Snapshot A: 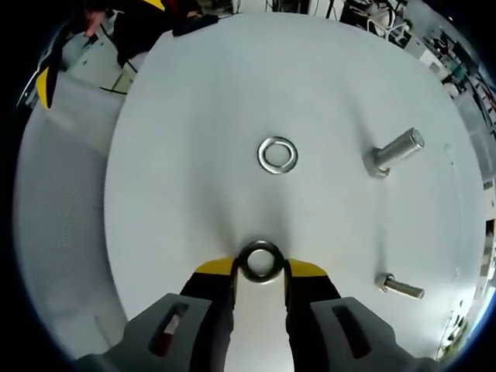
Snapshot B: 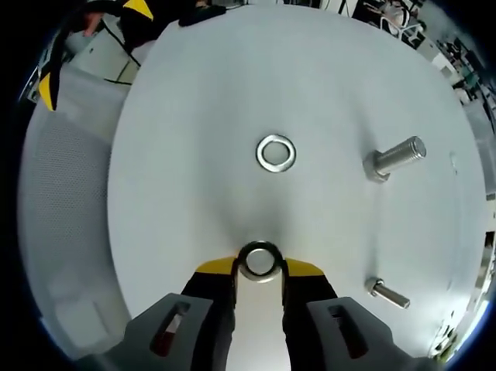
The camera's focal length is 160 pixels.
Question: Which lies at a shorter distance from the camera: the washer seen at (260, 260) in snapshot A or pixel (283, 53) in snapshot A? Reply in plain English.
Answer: That's the washer seen at (260, 260) in snapshot A.

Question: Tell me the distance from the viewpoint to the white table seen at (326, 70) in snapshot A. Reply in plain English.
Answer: 0.162 m from the camera.

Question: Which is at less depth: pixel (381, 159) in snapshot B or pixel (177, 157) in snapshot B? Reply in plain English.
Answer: Looks like pixel (381, 159) in snapshot B.

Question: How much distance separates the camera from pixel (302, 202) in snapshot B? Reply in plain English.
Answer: About 0.130 m.

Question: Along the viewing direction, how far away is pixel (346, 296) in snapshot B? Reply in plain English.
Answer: It's about 0.115 m away.

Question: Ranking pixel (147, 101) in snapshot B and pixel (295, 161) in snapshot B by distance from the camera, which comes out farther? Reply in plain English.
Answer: Pixel (147, 101) in snapshot B is deeper.

